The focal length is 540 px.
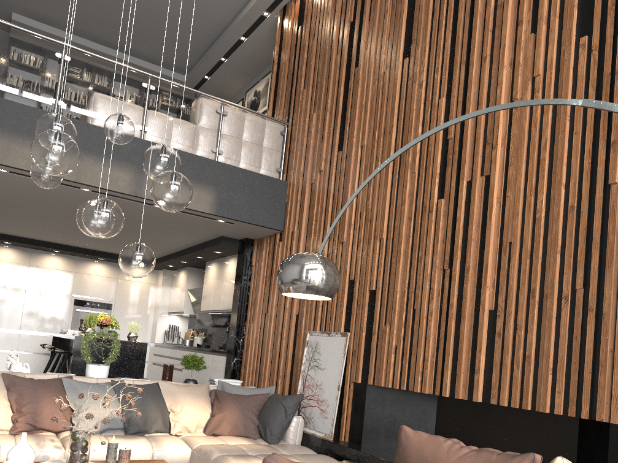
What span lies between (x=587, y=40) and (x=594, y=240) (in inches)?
50.5

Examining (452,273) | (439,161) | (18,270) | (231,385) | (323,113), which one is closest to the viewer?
(452,273)

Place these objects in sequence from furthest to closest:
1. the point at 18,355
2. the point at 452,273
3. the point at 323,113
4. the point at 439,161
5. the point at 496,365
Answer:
1. the point at 323,113
2. the point at 18,355
3. the point at 439,161
4. the point at 452,273
5. the point at 496,365

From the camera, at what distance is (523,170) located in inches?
145

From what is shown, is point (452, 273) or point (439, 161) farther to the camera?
point (439, 161)

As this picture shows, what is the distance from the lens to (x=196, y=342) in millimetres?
9244

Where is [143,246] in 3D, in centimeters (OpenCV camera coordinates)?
(-110, 10, 358)

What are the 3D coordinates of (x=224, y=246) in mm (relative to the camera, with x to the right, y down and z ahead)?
(-1138, 202, 7272)

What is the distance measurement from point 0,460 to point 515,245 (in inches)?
150

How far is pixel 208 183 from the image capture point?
6067 millimetres

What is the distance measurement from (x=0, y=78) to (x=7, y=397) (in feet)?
9.69

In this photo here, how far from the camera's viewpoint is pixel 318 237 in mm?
5804

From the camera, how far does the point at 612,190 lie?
10.2 feet

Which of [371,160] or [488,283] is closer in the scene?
[488,283]

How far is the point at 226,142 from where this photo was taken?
6.35 m

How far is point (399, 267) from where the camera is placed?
4.52 meters

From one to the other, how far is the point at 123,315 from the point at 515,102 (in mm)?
8944

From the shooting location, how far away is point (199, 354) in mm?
7800

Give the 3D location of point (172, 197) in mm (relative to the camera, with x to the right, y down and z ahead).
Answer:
(-780, -187, 3129)

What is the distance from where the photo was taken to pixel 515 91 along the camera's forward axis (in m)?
3.91

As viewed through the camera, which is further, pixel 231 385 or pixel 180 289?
pixel 180 289

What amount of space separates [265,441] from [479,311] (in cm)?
227

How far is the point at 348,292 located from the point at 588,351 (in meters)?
2.46
